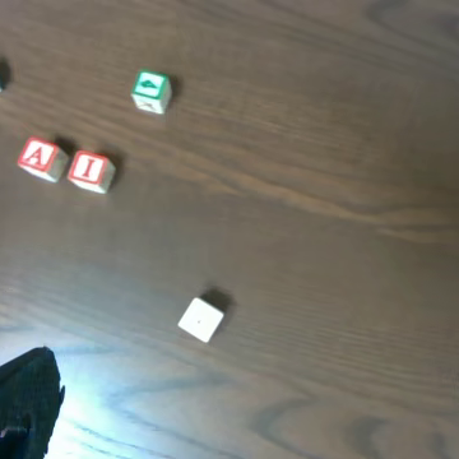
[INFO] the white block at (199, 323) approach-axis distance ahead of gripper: 9.3 in
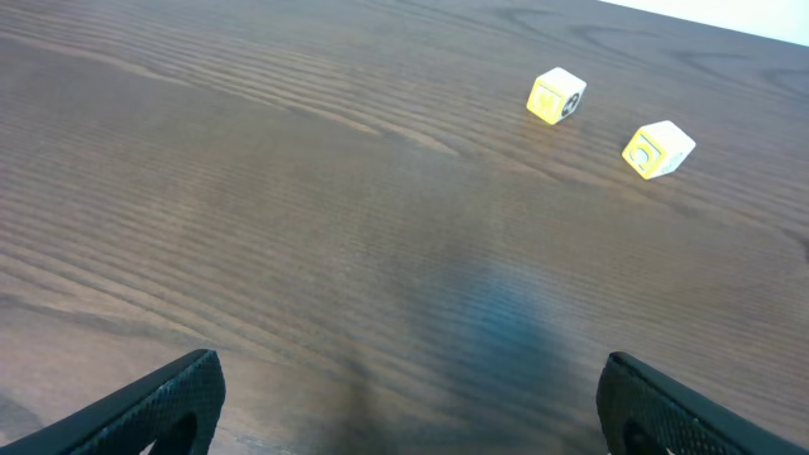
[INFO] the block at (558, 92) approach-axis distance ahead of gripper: 10.5 in
